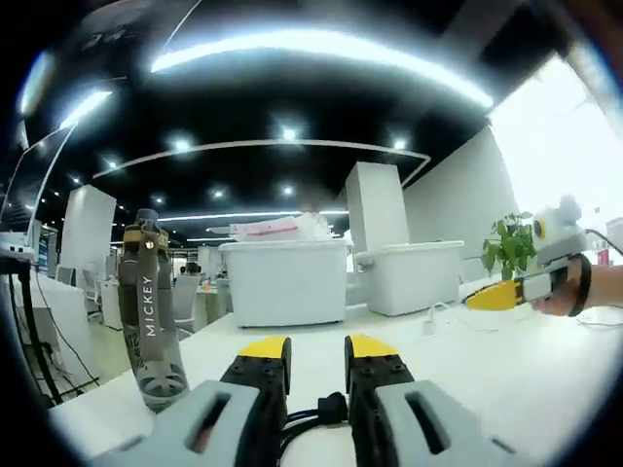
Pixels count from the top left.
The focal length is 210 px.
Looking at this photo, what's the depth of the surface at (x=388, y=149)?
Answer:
2.78 m
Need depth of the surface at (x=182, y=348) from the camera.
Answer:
0.35 m
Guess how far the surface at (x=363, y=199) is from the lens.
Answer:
3.00 m
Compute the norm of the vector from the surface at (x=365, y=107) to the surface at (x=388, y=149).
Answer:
0.81 m
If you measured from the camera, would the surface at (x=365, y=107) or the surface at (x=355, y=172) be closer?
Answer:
the surface at (x=365, y=107)
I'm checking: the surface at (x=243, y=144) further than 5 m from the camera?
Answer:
no
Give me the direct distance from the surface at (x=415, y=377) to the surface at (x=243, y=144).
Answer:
3.00 m
